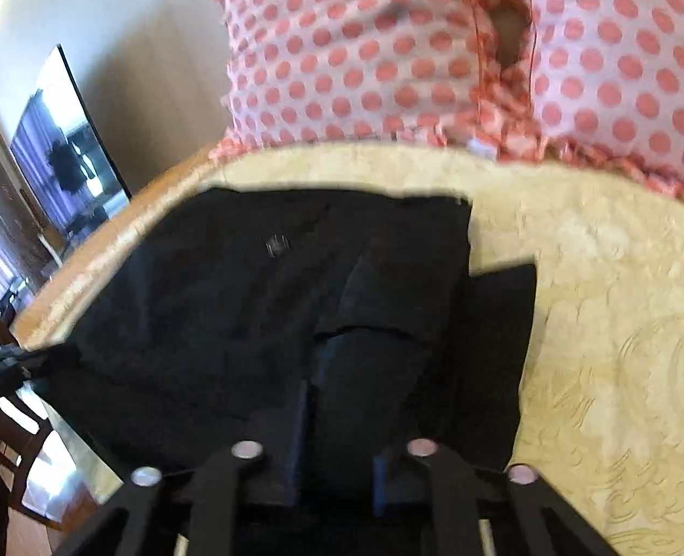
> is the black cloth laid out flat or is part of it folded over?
Part of it is folded over on itself.
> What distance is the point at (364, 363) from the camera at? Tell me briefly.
4.5 inches.
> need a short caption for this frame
A gripper works on a piece of black fabric lying on a yellow patterned cover, with polka-dot pillows behind it.
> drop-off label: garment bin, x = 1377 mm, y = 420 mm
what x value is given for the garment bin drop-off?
The garment bin's x is 1377 mm.
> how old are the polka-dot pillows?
Can't tell their age from a photo.
